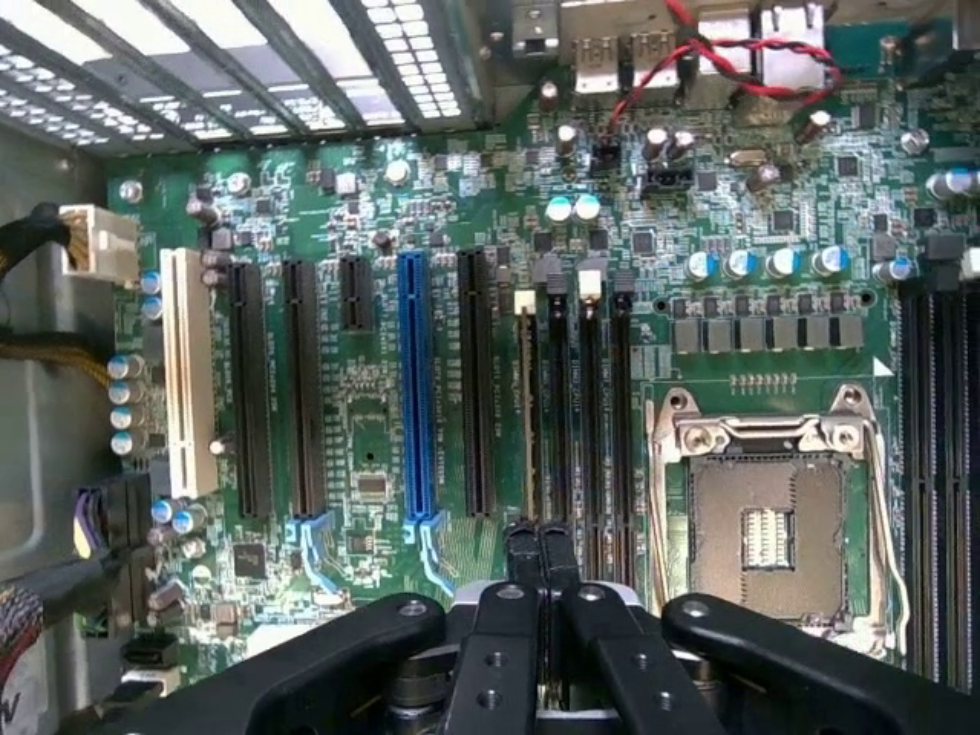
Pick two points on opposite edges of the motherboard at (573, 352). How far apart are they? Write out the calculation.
True size ~ 26.8 cm
Opposite edges: (119, 365), (901, 343)
Apparent size = sqrt((901 - 119)**2 + (365 - 343)**2) = 782 px
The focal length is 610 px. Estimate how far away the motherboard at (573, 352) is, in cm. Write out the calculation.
Depth = focal length * true size / apparent size = 610 * 26.8 / 782 = 20.9 cm
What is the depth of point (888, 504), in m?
0.197
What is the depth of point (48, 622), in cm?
15.4
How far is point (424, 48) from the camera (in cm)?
15.1
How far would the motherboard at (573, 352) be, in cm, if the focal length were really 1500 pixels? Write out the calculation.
Depth = focal length * true size / apparent size = 1500 * 26.8 / 782 = 51.4 cm
